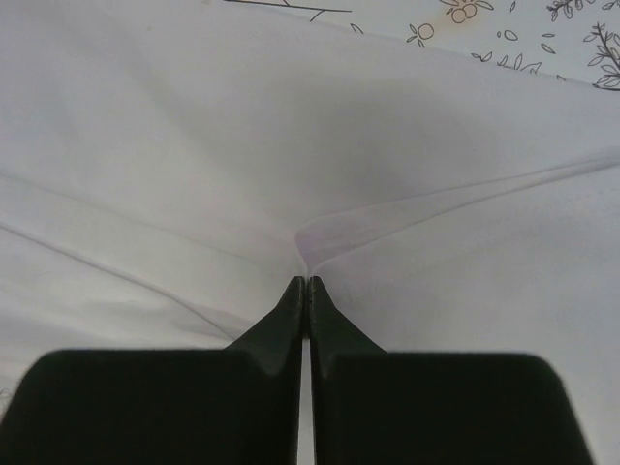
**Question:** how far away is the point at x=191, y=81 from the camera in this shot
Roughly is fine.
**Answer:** Roughly 17 centimeters

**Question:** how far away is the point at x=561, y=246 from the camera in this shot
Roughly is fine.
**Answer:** Roughly 15 centimeters

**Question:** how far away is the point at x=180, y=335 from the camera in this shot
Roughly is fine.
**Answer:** Roughly 20 centimeters

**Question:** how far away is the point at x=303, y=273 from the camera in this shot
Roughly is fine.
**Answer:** Roughly 18 centimeters

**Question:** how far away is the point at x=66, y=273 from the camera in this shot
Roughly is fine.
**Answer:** Roughly 21 centimeters

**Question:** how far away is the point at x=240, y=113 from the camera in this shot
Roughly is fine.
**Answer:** Roughly 17 centimeters

